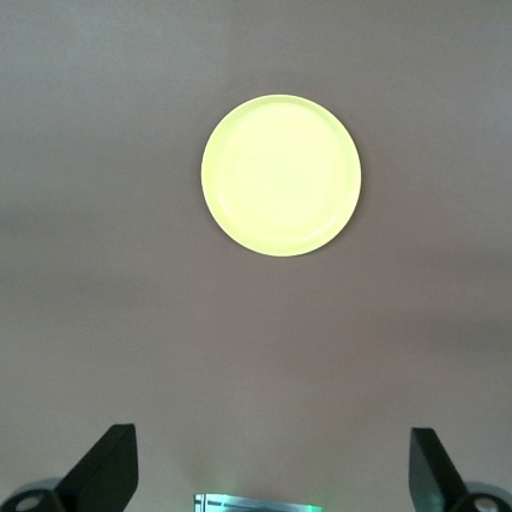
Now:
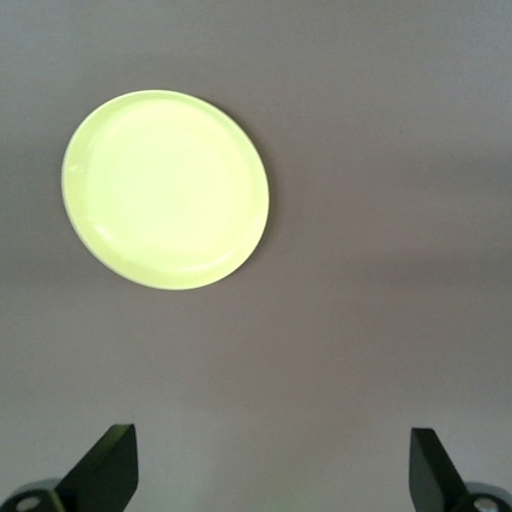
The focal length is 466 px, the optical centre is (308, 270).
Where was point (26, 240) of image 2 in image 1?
[160, 205]
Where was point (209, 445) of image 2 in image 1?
[273, 407]
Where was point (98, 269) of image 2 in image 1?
[212, 235]
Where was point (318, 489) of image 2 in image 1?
[363, 463]
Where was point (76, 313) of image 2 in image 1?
[185, 272]
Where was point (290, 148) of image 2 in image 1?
[382, 151]
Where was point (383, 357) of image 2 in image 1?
[435, 340]
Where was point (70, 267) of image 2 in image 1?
[189, 232]
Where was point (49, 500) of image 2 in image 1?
on the gripper
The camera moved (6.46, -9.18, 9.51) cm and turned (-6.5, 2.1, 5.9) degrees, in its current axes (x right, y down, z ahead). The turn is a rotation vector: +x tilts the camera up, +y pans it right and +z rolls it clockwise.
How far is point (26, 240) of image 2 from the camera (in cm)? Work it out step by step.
In image 1: (160, 205)
Lens distortion: small
With the camera's turn undone = (160, 205) rotated by (6.5, -2.1, -5.9) degrees = (129, 166)
Parallax in x = 129 − 26 = 103 px
Pixels from centre = 129 − 308 = -179 px
Depth = (focal length × move right − pixels from centre × move ahead) ÷ parallax = (466 × 6.46 − (-179) × 9.51) ÷ 103 = (3010.36 − (-1702.29)) ÷ 103 = 4712.65 ÷ 103 = 45.8 cm
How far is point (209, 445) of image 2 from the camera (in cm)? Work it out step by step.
In image 1: (273, 407)
Lens distortion: small
With the camera's turn undone = (273, 407) rotated by (6.5, -2.1, -5.9) degrees = (268, 355)
Parallax in y = 355 − 445 = -90 px
Pixels from centre = 355 − 270 = 85 px
Depth = (focal length × move down − pixels from centre × move ahead) ÷ parallax = (466 × (-9.18) − 85 × 9.51) ÷ (-90) = (-4277.88 − 808.35) ÷ (-90) = -5086.23 ÷ (-90) = 56.5 cm
